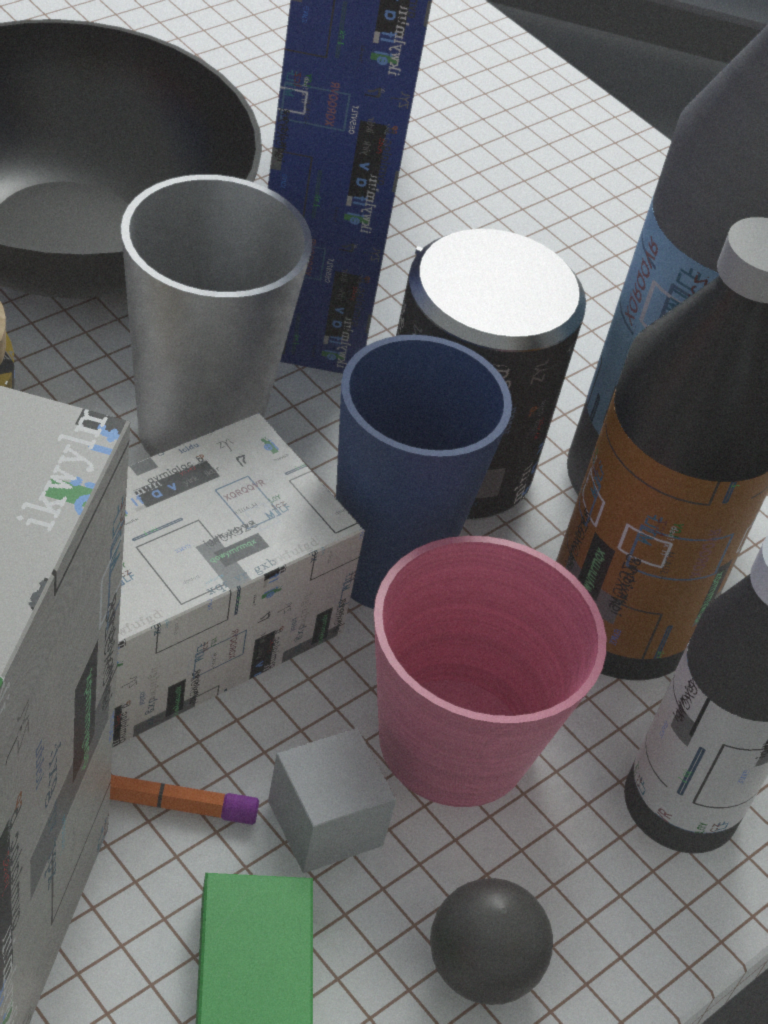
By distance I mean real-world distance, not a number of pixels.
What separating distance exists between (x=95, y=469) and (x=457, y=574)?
22.9 cm

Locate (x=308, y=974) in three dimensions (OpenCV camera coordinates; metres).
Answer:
(-0.026, 0.157, 0.576)

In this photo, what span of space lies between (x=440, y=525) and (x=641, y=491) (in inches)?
3.25

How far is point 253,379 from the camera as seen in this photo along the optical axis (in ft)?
2.31

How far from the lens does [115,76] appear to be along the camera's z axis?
0.87 m

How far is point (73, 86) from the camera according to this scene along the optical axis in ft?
2.85

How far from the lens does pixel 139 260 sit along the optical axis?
2.175ft

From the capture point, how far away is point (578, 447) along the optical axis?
766mm

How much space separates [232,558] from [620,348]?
195 millimetres

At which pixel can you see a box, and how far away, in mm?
[224,570], 627 mm

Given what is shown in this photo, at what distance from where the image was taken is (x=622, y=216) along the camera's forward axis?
0.92 meters

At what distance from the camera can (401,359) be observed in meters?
0.67

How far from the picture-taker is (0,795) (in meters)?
0.43

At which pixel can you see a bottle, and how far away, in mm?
(678, 465), 614 mm

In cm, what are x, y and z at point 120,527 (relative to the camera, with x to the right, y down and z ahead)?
(-7.6, 0.4, 49.2)

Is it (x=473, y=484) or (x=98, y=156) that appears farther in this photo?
(x=98, y=156)

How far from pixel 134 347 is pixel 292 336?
103 millimetres

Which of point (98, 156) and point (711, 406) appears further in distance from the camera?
point (98, 156)

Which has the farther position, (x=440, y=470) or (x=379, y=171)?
(x=379, y=171)
